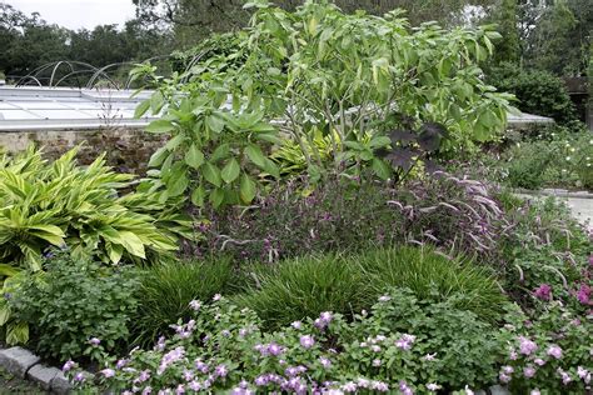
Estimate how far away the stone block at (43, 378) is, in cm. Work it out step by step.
Edge pixels: (29, 368), (52, 380)
Physical size ≈ 12.3 cm
Size in pixels = √((52 − 29)² + (380 − 368)²) = 26 px
Focal length ≈ 560 px
Distance = focal length × physical size ÷ size in pixels = 560 × 12.3 ÷ 26 = 264.9 cm
